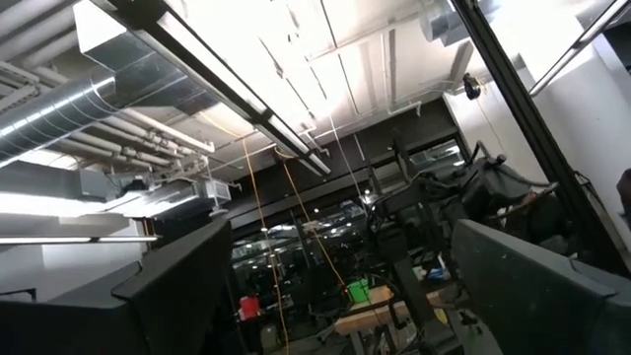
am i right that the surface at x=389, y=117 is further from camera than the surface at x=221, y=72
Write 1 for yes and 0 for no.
1

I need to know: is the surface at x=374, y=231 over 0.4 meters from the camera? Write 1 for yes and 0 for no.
1

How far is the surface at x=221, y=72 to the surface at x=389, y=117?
4.07 meters

